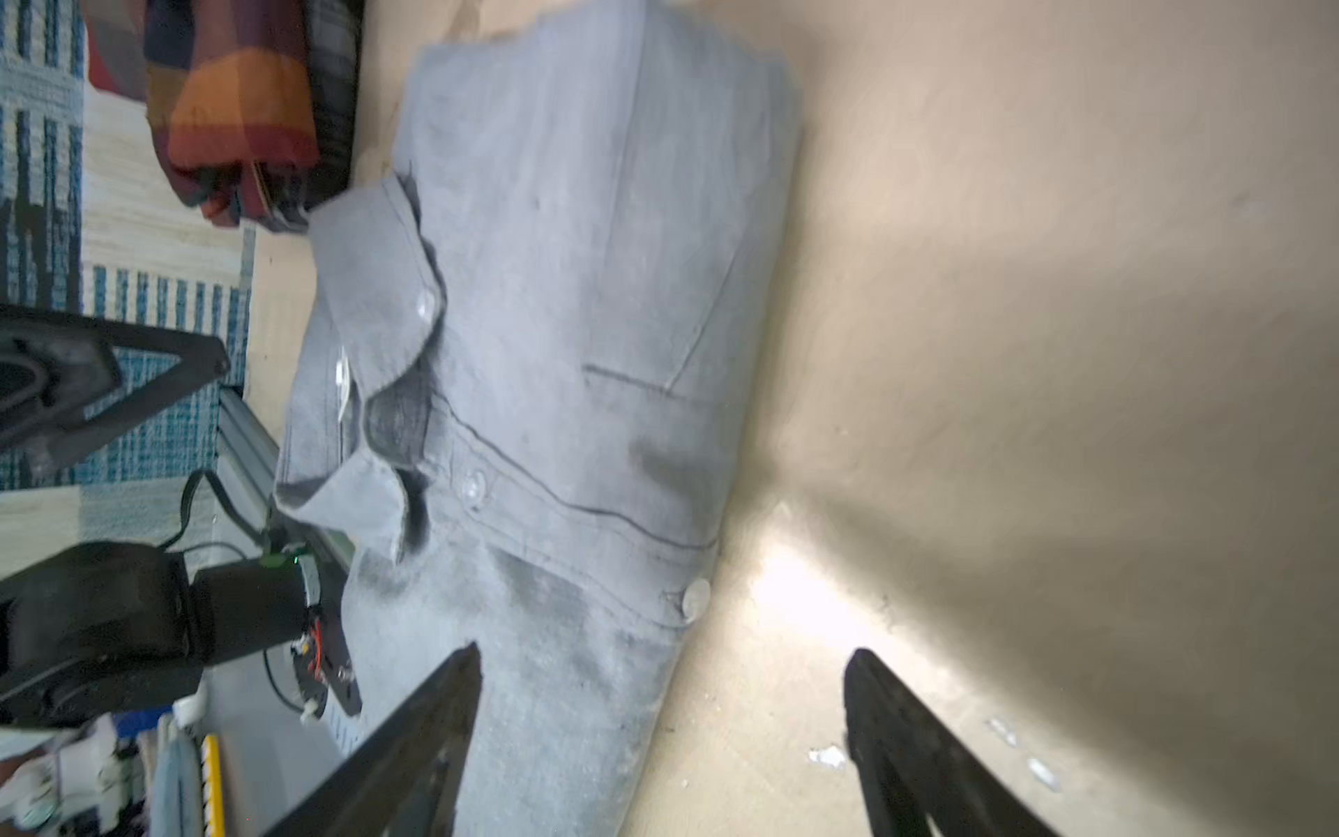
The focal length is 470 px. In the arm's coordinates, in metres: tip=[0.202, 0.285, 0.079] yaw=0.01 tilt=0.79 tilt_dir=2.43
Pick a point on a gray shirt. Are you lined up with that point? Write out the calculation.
Gray shirt: at (579, 217)
Going straight down, the gripper lands at: (781, 590)
Gap right in the picture ≈ -0.024 m
Gap up in the picture ≈ 0.094 m
Picture right, in the arm's axes = (cos(yaw), sin(yaw)) = (cos(0.01), sin(0.01)) = (1.000, 0.010)
Picture up, in the arm's axes = (-sin(yaw), cos(yaw)) = (-0.010, 1.000)
Move = gap right × picture right + gap up × picture up = -0.024 × (1.000, 0.010) + 0.094 × (-0.010, 1.000) = (-0.025, 0.094) m
Goal = tip + move = (0.202, 0.285) + (-0.025, 0.094) = (0.177, 0.379) m
Distance to move = √((-0.025)² + 0.094²) = 0.097 m
Lined up (within 0.02 m)? 0.097 ≥ 0.02, so no
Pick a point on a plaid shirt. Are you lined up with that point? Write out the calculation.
Plaid shirt: at (232, 109)
Going straight down, the gripper lands at: (781, 590)
Gap right in the picture ≈ -0.288 m
Gap up in the picture ≈ 0.213 m
Picture right, in the arm's axes = (cos(yaw), sin(yaw)) = (cos(0.01), sin(0.01)) = (1.000, 0.010)
Picture up, in the arm's axes = (-sin(yaw), cos(yaw)) = (-0.010, 1.000)
Move = gap right × picture right + gap up × picture up = -0.288 × (1.000, 0.010) + 0.213 × (-0.010, 1.000) = (-0.290, 0.210) m
Goal = tip + move = (0.202, 0.285) + (-0.290, 0.210) = (-0.088, 0.495) m
Distance to move = √((-0.290)² + 0.210²) = 0.358 m
Lined up (within 0.02 m)? 0.358 ≥ 0.02, so no
